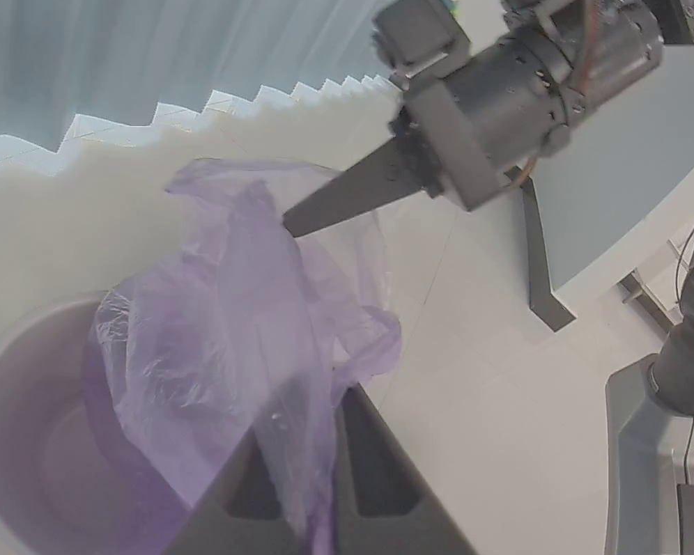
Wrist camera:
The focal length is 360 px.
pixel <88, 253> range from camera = 50.1 centimeters
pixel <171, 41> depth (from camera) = 53.3 centimeters
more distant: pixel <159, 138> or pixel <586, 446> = pixel <586, 446>
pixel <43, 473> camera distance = 31.0 centimeters
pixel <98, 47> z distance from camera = 47.8 centimeters
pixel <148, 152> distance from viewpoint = 68.1 centimeters
